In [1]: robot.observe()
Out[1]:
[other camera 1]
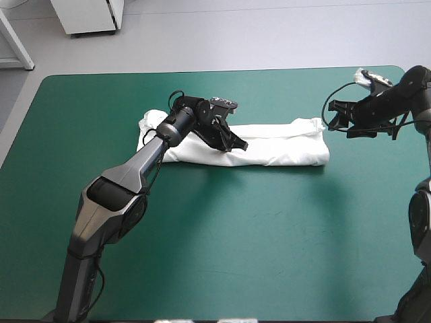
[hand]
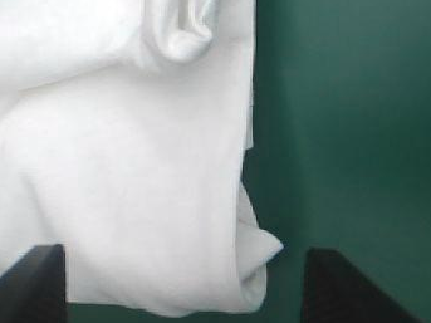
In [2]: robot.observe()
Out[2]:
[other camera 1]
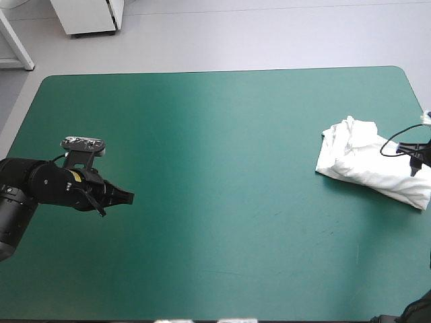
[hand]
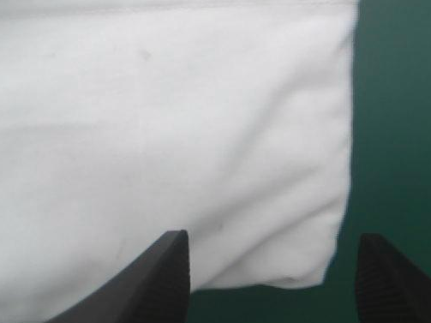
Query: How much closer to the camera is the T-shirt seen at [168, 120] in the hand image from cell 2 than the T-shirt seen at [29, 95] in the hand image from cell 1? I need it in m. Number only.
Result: 0.045
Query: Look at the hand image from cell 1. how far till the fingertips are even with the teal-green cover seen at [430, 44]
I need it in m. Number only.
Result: 0.098
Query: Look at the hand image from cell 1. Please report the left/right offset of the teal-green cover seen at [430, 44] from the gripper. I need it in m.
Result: right 0.082
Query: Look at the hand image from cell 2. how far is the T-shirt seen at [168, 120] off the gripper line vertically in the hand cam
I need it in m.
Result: up 0.018
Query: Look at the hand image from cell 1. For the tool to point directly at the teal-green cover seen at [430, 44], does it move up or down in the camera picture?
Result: up
